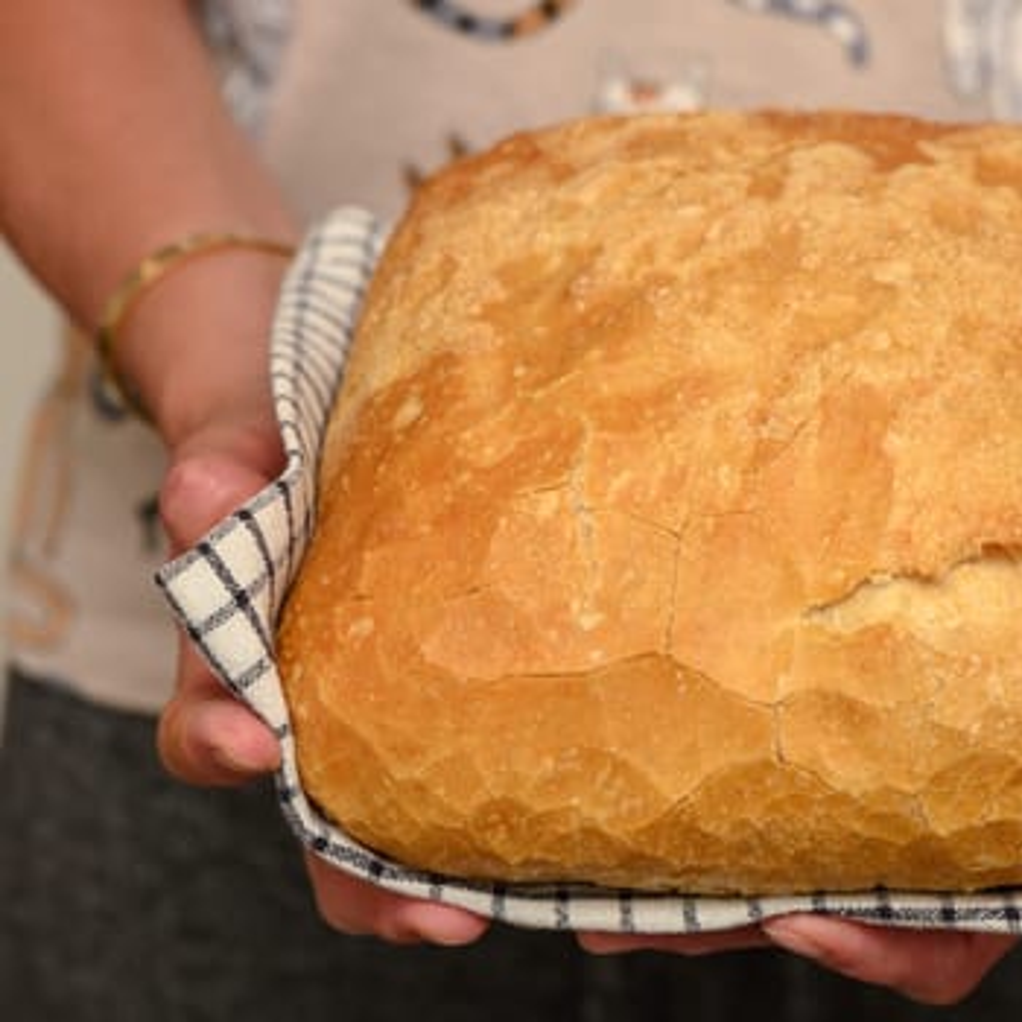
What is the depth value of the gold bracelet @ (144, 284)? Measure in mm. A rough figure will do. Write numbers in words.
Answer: eight hundred thirty-six millimetres
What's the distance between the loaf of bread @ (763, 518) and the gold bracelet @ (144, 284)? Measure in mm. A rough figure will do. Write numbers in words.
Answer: two hundred thirty-eight millimetres
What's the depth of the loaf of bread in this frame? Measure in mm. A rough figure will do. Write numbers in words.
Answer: six hundred ninety millimetres
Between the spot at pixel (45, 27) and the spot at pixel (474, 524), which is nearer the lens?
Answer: the spot at pixel (474, 524)
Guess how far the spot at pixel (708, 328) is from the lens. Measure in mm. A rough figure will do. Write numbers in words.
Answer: seven hundred sixteen millimetres
